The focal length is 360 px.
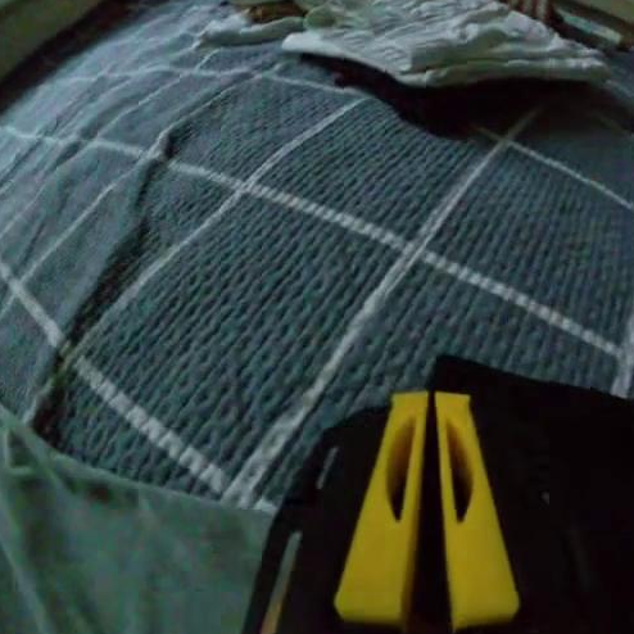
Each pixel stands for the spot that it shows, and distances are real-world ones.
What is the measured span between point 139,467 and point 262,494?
86 mm

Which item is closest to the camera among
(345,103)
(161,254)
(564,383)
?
(564,383)

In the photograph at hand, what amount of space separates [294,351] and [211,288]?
9.1cm

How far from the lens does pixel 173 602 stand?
16.1cm

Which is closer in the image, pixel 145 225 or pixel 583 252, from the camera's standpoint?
pixel 583 252

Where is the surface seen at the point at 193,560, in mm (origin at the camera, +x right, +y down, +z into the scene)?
(-79, 128, 173)

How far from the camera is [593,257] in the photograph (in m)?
0.251

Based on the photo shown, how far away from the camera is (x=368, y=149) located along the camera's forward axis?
1.161 feet

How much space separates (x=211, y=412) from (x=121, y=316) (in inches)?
4.87

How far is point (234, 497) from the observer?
0.629 ft

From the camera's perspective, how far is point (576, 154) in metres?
0.336

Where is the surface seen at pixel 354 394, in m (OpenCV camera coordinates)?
(0.022, 0.047, 0.216)

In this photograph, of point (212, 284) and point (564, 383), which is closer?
point (564, 383)

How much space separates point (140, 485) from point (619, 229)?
44.9 centimetres

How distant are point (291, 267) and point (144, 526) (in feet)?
0.658

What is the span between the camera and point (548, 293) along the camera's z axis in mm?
236

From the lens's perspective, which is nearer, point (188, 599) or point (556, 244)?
point (188, 599)

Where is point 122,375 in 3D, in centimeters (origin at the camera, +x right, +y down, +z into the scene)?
(-14.3, 3.5, 25.0)

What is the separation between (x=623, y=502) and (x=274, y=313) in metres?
0.262

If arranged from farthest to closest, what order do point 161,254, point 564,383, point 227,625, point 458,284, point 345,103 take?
1. point 345,103
2. point 161,254
3. point 458,284
4. point 564,383
5. point 227,625

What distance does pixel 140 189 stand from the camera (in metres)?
0.375

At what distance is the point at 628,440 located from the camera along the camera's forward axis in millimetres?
157

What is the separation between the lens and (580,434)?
168 millimetres
